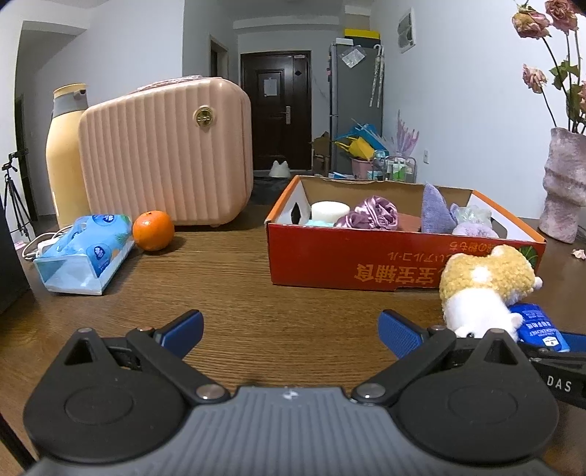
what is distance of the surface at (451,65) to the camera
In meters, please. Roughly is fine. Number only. 1.1
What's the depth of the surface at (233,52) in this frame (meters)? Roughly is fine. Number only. 3.6
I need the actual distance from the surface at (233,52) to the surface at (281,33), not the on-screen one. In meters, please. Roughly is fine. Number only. 0.9
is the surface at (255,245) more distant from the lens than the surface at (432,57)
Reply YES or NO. NO.
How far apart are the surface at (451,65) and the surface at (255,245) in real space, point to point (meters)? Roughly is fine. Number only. 1.6
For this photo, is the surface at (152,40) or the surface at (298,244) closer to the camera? surface at (298,244)
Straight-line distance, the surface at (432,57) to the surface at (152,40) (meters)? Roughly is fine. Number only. 2.5
